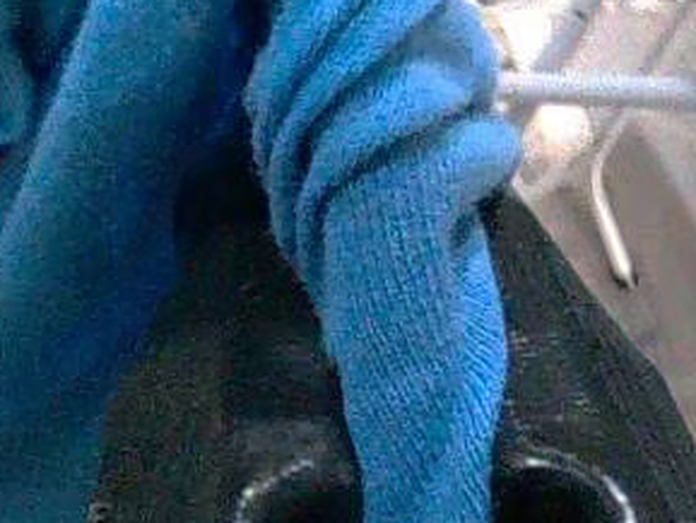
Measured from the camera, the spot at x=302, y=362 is 2.5 inches away.
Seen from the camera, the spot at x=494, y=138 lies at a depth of 2.6 inches.
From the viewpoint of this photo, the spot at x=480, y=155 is 2.6 inches away.
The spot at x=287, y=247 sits 2.7 inches from the camera.
